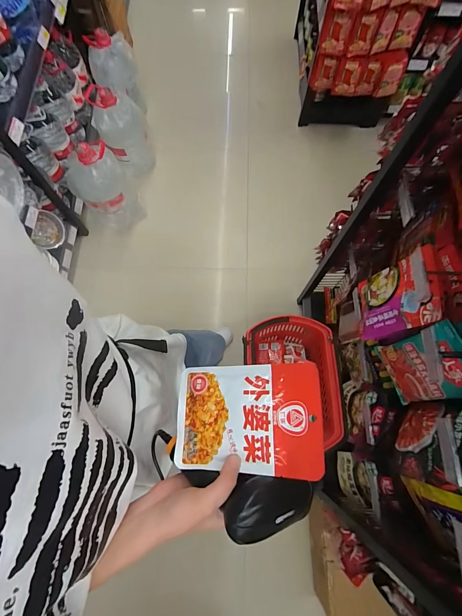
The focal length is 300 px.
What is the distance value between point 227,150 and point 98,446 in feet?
6.710

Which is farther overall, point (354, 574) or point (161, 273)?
point (161, 273)

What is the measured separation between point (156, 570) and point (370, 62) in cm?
274.5

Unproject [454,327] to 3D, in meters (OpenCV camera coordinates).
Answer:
(0.446, 0.038, 0.597)

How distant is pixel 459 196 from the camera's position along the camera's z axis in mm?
627

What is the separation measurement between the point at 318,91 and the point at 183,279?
1.269 meters

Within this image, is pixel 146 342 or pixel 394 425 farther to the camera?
pixel 394 425

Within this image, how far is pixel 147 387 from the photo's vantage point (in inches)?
17.11

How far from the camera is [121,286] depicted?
147.0 centimetres

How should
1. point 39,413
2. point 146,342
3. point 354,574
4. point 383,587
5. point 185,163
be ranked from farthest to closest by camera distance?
point 185,163
point 354,574
point 383,587
point 146,342
point 39,413

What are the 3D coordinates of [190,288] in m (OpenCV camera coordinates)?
(-0.211, -0.098, 1.539)

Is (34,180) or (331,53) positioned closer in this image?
(34,180)

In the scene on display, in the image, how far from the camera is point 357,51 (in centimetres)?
139.7

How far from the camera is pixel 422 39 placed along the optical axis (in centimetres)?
148.3

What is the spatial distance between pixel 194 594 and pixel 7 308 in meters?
1.840

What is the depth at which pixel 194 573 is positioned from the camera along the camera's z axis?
152.9 centimetres

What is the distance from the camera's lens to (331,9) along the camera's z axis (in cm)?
126.2

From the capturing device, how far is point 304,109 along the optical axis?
1.825 meters

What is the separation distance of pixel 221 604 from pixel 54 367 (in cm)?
176.7

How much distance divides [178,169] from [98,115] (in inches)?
23.91

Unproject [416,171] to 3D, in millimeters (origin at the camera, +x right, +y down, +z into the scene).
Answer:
(429, -316, 690)

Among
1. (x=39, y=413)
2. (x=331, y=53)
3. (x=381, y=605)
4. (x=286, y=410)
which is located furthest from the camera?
(x=331, y=53)

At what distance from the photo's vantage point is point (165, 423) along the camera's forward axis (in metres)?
0.455
